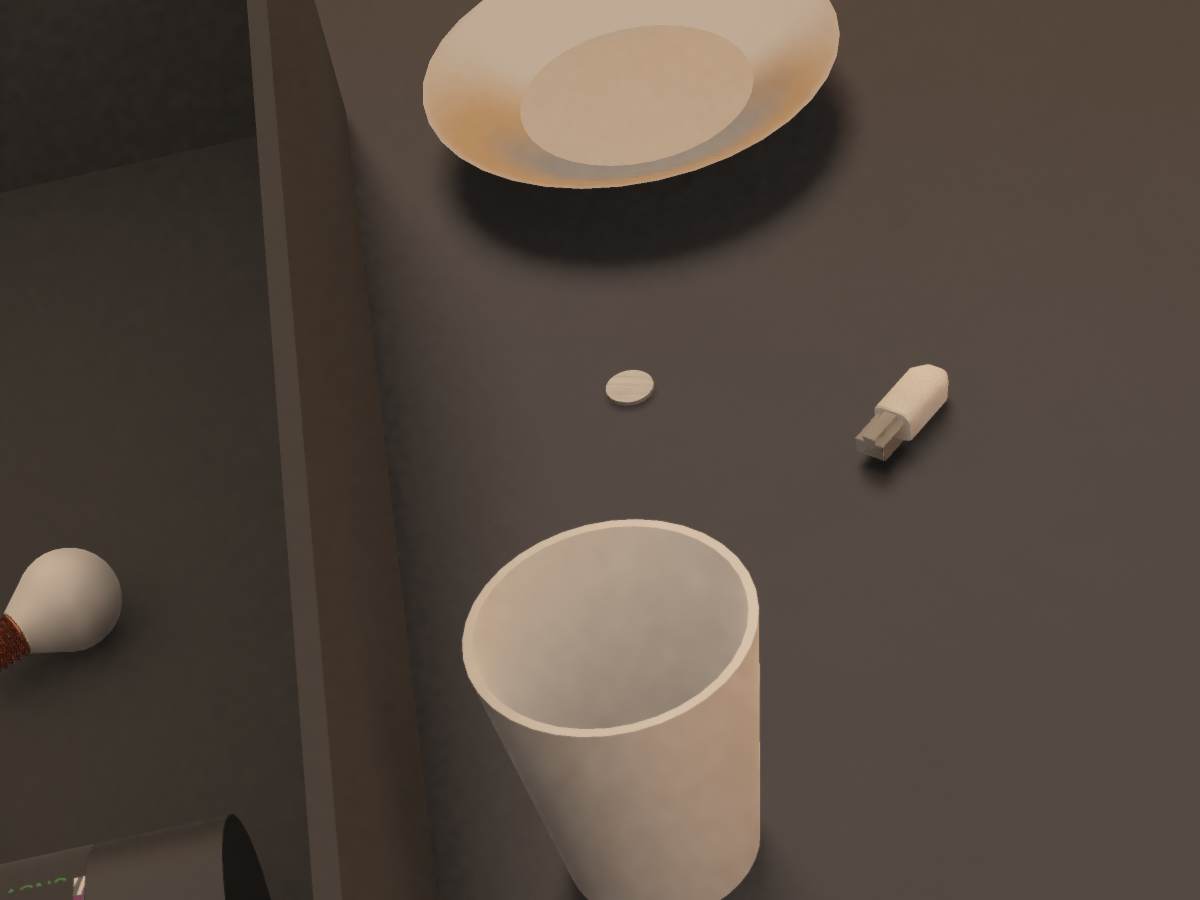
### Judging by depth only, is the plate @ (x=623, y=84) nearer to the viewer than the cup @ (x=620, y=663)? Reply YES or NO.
NO

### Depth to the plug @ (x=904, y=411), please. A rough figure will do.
103 centimetres

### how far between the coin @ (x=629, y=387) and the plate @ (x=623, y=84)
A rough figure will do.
19 centimetres

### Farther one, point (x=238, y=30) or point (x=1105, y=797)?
point (x=238, y=30)

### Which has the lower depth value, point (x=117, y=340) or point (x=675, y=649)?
point (x=675, y=649)

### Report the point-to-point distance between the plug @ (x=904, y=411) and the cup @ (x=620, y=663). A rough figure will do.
17 centimetres

